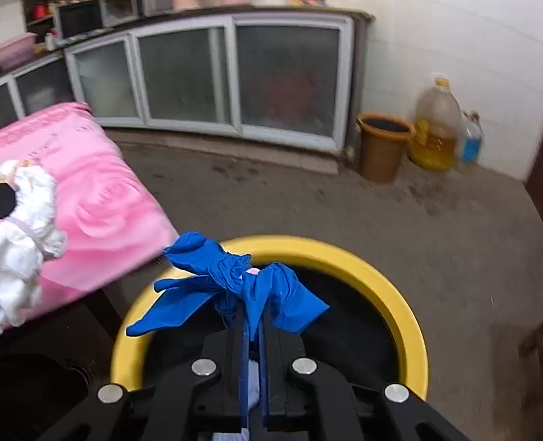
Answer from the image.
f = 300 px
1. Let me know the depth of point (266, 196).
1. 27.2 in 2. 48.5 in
2.
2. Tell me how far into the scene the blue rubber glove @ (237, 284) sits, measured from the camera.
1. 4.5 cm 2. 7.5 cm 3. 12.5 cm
3.
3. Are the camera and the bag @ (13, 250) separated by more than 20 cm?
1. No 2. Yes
1.
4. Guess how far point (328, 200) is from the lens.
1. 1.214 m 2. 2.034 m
1.
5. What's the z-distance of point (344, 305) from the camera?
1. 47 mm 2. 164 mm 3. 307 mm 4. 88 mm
3.
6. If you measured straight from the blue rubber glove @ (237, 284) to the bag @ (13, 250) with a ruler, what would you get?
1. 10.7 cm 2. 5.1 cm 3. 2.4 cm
1.
